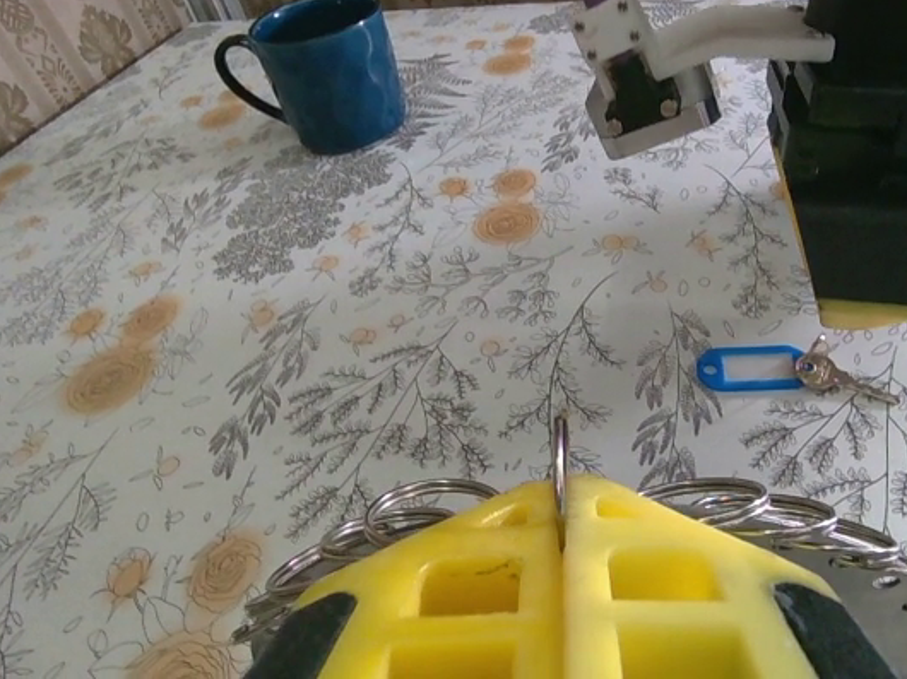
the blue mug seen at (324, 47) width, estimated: 4.5 inches.
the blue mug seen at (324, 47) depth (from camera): 16.3 inches.
